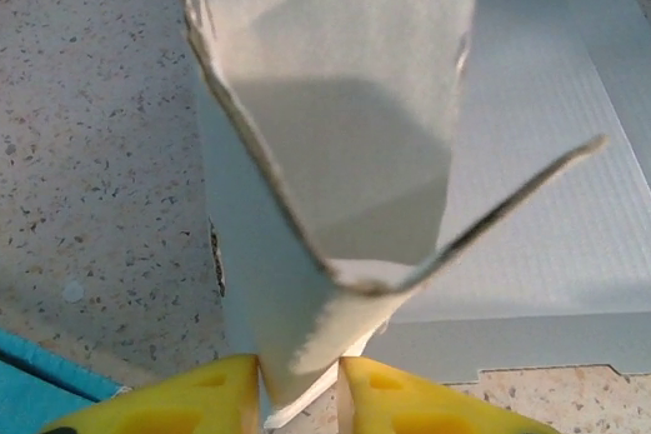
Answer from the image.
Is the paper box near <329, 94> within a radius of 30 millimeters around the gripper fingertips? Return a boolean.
false
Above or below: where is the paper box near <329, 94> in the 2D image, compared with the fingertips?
above
